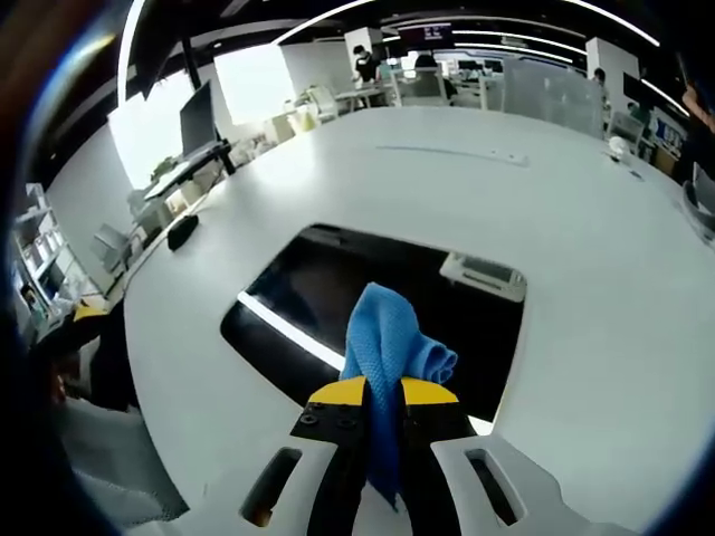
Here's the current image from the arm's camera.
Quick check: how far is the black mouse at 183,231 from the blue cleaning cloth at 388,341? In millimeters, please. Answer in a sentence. A string stretched from the black mouse at 183,231 to the blue cleaning cloth at 388,341 would measure 454mm.
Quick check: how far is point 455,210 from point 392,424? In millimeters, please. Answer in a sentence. A string stretched from point 455,210 to point 392,424 would measure 217mm.
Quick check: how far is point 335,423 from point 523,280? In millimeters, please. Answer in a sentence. A string stretched from point 335,423 to point 523,280 would measure 161mm.
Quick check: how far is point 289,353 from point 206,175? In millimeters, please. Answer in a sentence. A string stretched from point 289,353 to point 206,175 would measure 1091mm.
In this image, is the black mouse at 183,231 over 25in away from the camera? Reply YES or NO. NO
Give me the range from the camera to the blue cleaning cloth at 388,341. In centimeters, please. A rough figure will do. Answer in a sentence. Seen from the camera, the blue cleaning cloth at 388,341 lies at a depth of 11cm.
